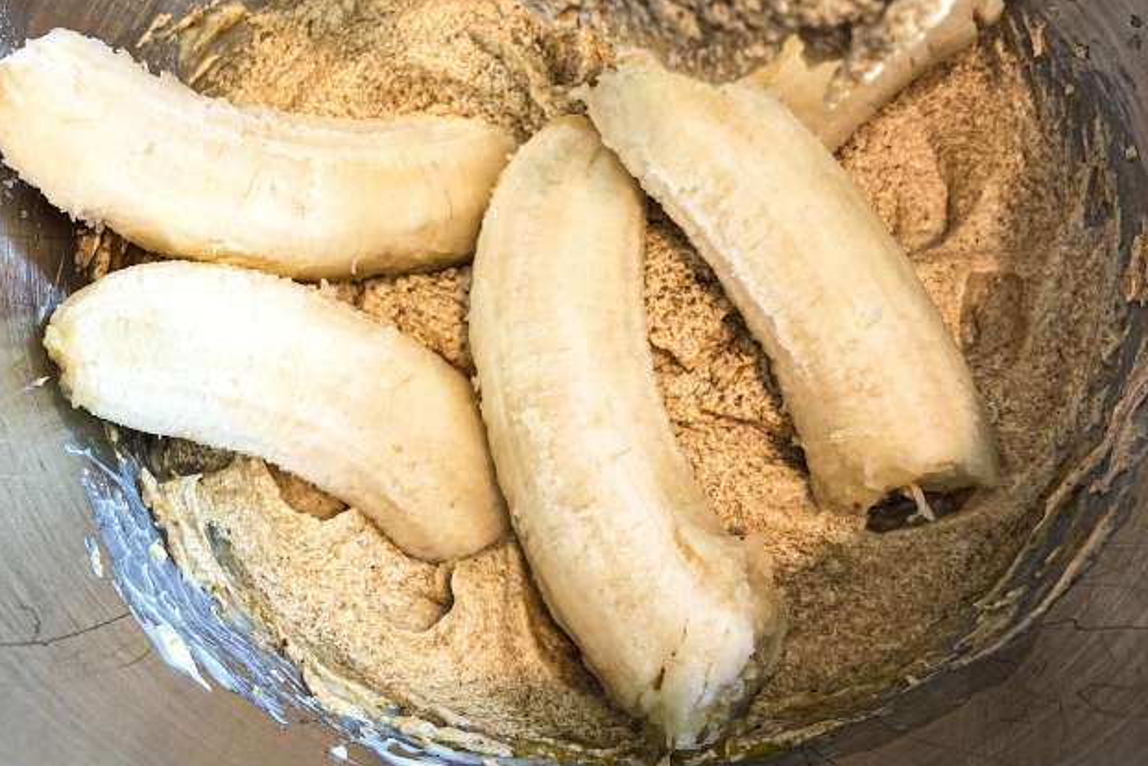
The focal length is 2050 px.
The ripe banana at [604, 443] appears at a camera distance of 33.8 cm.
The spot at pixel [128, 360] lies at roughly 34.0 cm from the camera.
The brown sugar batter at [715, 381] appears at a camera distance of 36.6 cm.
Along the camera's viewing axis, the spot at pixel [705, 135] is 34.8 cm out.
Along the camera's viewing axis, the spot at pixel [534, 59] is 38.1 cm out.
The 3D distance between the brown sugar batter at [715, 381] and the ripe banana at [604, 443] comes to 3.6 cm.
A straight line from the spot at pixel [643, 427] to the spot at pixel [705, 135] would be 5.1 cm long.
